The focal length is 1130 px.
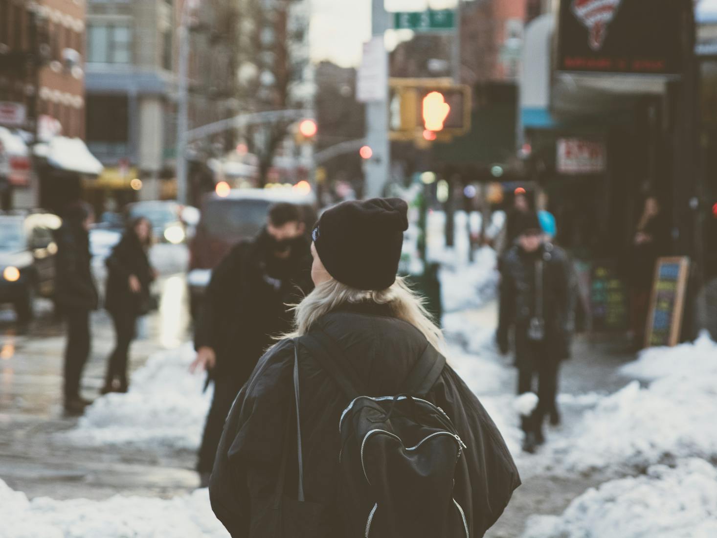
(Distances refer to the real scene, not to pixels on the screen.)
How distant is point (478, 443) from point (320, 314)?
0.55 meters

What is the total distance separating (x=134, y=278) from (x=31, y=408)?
1.60 m

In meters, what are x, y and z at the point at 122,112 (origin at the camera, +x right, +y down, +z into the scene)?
(-12.40, -8.21, 59.53)

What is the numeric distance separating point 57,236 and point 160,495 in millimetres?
4307

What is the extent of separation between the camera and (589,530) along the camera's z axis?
6340 mm

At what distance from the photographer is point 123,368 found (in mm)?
10953

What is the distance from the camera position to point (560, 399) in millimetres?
10914

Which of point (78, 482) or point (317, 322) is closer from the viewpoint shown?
point (317, 322)

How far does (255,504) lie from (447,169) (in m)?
25.7

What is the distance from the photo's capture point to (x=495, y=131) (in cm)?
3244

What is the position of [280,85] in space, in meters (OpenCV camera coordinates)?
(-5.10, -11.93, 73.62)

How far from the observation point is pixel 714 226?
47.9 ft

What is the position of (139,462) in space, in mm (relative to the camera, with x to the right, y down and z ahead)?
(-1574, 1394, 8148)

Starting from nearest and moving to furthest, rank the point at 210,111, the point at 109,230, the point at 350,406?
the point at 350,406, the point at 109,230, the point at 210,111

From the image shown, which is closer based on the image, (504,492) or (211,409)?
(504,492)

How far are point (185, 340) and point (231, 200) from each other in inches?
107

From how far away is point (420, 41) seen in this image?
7119 centimetres

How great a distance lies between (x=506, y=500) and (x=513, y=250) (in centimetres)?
610

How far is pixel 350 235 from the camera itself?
3020 millimetres

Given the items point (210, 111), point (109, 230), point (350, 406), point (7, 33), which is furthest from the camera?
point (210, 111)

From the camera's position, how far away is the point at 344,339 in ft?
9.66

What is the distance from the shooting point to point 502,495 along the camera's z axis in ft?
10.1
